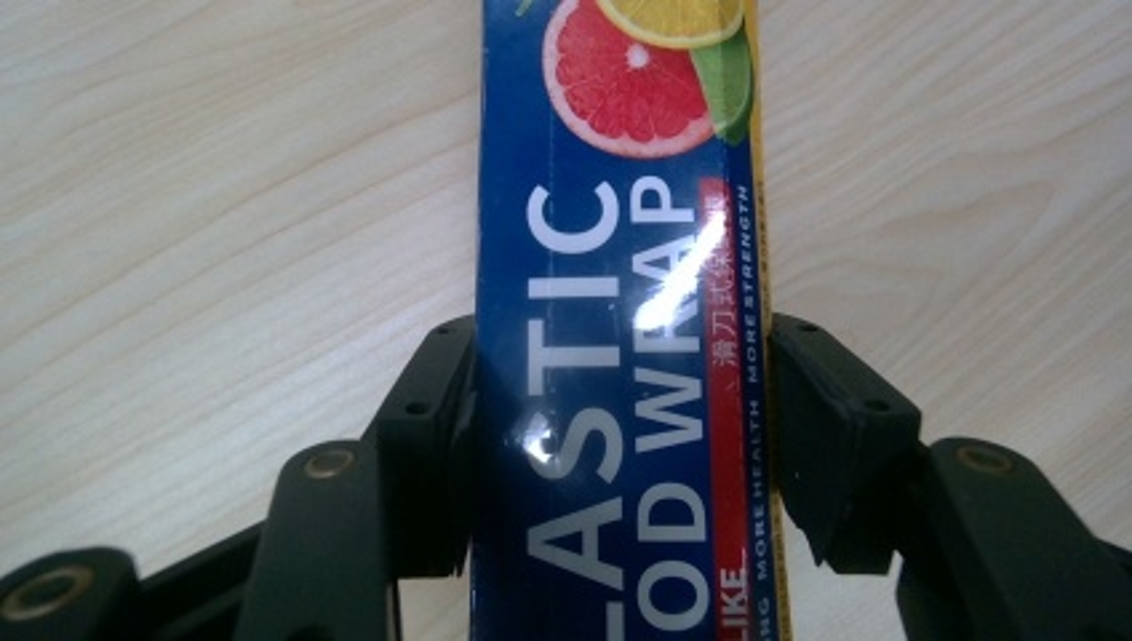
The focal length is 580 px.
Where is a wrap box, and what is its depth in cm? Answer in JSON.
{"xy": [620, 335], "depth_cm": 9.0}
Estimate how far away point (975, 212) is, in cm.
20.0
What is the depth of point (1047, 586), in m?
0.05
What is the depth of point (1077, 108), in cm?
20.7
